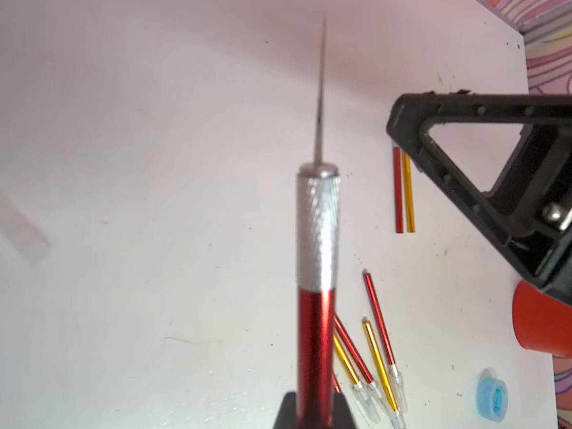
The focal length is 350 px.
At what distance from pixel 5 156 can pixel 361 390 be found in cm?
32.2

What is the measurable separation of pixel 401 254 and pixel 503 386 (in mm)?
251

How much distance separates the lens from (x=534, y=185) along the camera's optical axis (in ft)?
0.411

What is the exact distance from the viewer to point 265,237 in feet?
0.965

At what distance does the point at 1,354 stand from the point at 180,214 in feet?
0.400

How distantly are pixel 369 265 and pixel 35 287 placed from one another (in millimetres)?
275

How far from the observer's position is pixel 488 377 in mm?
450

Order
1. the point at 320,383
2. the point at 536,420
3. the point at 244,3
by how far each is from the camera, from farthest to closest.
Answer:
the point at 536,420 > the point at 244,3 > the point at 320,383

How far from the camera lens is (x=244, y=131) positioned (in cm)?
29.3

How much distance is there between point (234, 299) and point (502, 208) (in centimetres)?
20.0

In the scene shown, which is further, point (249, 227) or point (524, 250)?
point (249, 227)

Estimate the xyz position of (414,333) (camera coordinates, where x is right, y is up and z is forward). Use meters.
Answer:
(0.149, -0.129, 0.385)

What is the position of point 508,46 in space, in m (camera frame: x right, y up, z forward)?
(0.404, 0.284, 0.602)

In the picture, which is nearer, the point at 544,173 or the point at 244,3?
the point at 544,173

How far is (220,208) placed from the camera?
275 millimetres

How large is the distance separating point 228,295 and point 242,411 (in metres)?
0.084

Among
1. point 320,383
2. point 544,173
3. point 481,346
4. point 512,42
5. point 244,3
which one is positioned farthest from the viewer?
point 512,42

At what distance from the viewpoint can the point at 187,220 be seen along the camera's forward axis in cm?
26.1

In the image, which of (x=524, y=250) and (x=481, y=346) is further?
(x=481, y=346)

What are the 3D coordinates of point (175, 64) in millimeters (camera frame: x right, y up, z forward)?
(-82, 105, 268)

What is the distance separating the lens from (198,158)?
0.885 ft

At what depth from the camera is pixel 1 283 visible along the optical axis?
20.1 centimetres

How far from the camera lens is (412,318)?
38.6cm
